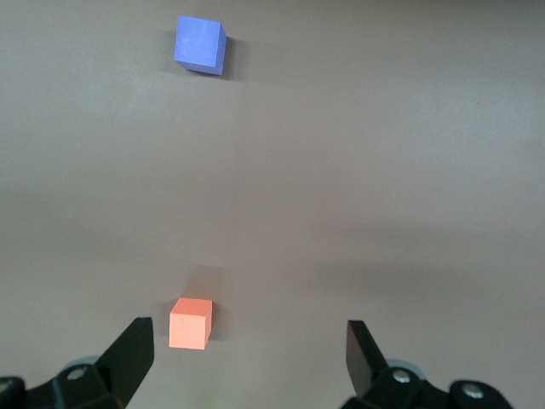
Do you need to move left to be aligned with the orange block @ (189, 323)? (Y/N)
Y
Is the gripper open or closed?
The gripper is open, with its two fingers far apart.
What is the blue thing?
It is a plain blue block.
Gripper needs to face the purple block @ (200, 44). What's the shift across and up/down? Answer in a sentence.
Slide 3.6 inches left and 9.9 inches up.
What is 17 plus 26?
43
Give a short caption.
Two coloured blocks below a robot gripper
